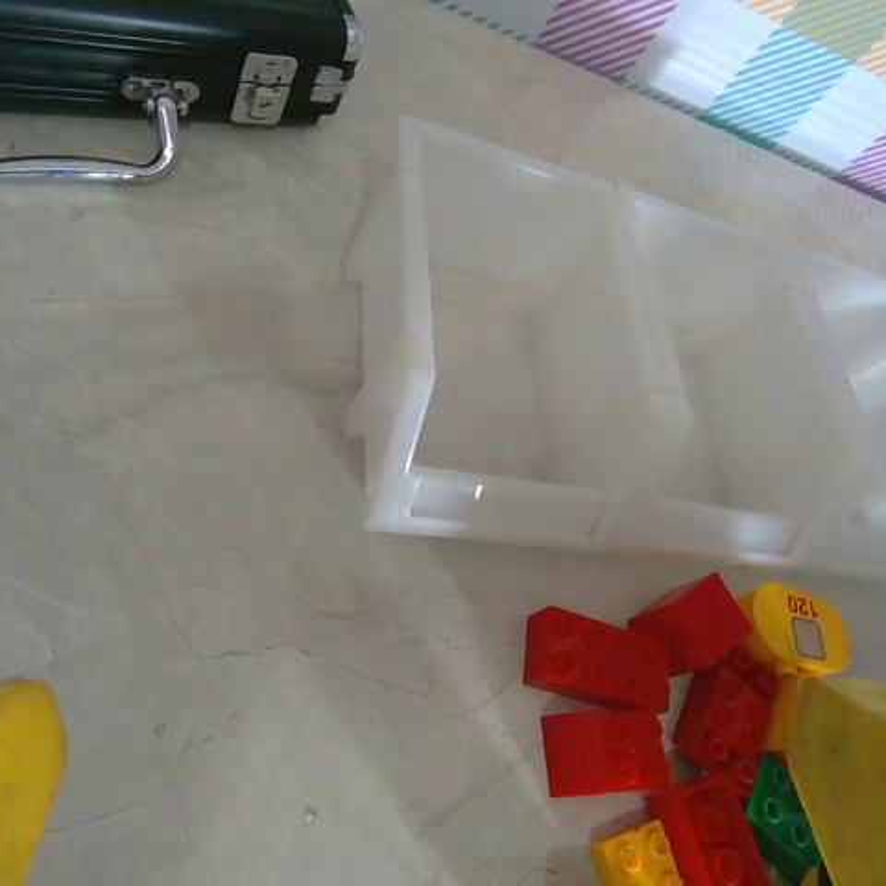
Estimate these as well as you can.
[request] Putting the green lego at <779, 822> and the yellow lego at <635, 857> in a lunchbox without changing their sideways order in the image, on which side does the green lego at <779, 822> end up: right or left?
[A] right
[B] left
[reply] A
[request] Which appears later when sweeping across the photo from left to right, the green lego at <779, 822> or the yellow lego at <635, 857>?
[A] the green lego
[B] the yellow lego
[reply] A
